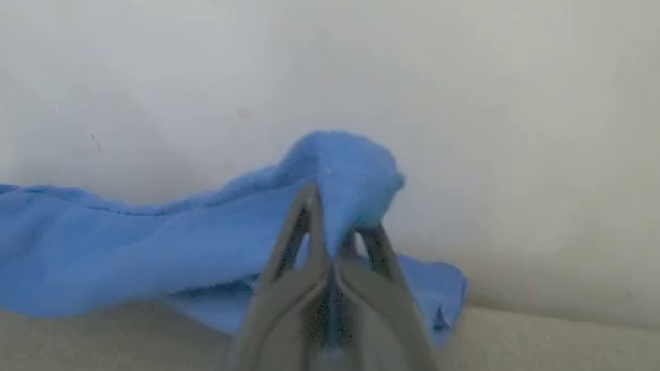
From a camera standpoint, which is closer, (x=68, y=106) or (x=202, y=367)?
(x=202, y=367)

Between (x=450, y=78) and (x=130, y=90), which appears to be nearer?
(x=450, y=78)

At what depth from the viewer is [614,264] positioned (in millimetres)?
333

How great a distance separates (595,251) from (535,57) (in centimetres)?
14.1

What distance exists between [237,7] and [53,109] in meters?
0.179

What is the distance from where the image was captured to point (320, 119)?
32.1cm

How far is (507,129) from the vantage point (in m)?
0.291

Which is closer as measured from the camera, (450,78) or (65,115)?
(450,78)

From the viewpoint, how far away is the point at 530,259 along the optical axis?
0.350m

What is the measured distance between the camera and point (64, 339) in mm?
282

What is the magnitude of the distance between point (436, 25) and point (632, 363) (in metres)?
0.187

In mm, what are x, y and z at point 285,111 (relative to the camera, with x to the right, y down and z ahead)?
(-27, -46, 325)

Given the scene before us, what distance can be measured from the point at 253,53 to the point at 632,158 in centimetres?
21.6

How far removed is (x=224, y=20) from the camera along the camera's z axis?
294 millimetres

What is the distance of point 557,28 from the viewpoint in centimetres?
25.0

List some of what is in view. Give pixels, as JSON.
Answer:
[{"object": "shirt", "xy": [77, 252]}]

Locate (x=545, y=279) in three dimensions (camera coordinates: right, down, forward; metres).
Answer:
(0.146, 0.063, 0.358)

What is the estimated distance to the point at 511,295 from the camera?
0.376 m
